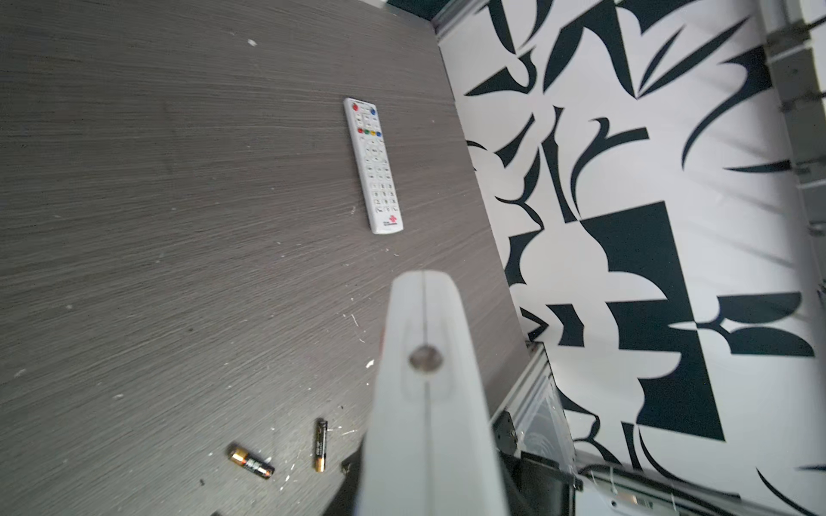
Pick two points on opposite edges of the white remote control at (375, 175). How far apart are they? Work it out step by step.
Real size ≈ 18.3 cm
Endpoints: (359, 100), (388, 233)
Size in the image = sqrt((388 - 359)^2 + (233 - 100)^2) = 136 px
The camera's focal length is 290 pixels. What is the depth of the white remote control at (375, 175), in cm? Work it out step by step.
Distance from the camera = focal length * real size / size in the image = 290 * 18.3 / 136 = 39.0 cm
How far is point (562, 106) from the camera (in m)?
0.552
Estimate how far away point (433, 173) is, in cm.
53.2
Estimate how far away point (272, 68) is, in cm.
34.9
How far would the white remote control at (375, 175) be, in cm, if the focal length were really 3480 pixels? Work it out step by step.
Distance from the camera = focal length * real size / size in the image = 3480 * 18.3 / 136 = 468.3 cm
